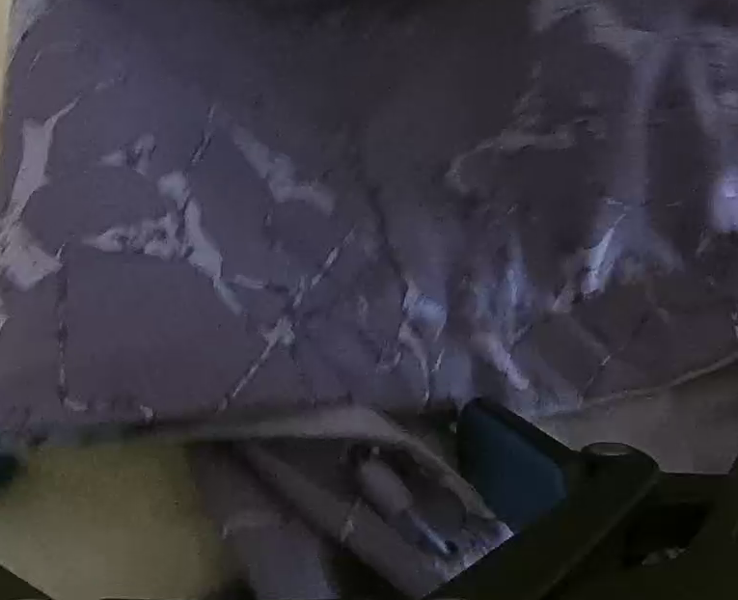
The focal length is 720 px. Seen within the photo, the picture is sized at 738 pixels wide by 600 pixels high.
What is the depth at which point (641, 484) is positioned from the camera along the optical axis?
0.090 metres

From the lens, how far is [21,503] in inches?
4.88

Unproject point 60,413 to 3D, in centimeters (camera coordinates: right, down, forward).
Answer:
(-4.9, 1.9, 10.8)

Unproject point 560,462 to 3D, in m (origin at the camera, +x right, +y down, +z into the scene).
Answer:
(0.029, 0.024, 0.104)

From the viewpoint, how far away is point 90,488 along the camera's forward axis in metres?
0.129

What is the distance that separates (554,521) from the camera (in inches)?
3.28

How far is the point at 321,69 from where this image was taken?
15.9 centimetres

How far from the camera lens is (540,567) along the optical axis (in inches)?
2.91

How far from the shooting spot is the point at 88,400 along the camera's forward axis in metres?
0.111

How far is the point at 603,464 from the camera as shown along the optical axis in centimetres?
9.7

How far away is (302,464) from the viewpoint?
128mm
